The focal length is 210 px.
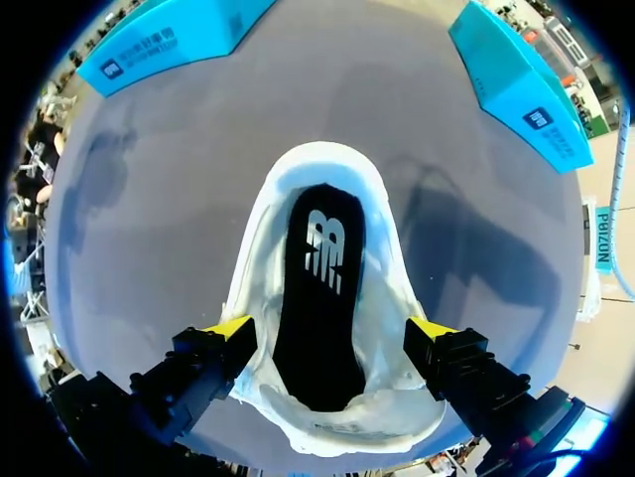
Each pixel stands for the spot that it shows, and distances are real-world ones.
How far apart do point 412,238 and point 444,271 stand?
0.187 ft

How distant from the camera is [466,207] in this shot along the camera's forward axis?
21.5 cm

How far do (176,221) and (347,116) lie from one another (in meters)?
0.218

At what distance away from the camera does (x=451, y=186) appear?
0.213 metres

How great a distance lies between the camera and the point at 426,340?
79 millimetres

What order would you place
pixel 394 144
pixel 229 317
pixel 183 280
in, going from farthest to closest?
pixel 394 144 → pixel 183 280 → pixel 229 317

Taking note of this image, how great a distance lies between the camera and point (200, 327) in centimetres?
17.7

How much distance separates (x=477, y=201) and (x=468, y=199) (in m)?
0.018

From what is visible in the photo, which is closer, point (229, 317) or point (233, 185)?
point (229, 317)

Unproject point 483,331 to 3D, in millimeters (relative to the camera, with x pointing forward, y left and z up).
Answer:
(217, -214, -122)

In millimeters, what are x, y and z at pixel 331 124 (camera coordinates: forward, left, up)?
(197, -1, 128)

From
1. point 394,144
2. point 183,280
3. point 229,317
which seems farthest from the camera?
point 394,144

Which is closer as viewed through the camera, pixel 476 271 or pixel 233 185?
pixel 233 185

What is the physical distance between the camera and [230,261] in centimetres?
18.3

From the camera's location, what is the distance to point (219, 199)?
0.600ft

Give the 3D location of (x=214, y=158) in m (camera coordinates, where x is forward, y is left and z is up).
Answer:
(0.182, 0.123, 0.090)

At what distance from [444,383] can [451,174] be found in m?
0.233

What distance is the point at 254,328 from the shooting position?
10.2 centimetres

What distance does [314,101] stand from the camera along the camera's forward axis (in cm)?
19.6

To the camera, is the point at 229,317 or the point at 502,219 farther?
the point at 502,219

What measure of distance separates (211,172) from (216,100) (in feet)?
0.335

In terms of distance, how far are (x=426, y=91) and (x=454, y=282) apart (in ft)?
0.855

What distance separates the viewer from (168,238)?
17.4 centimetres
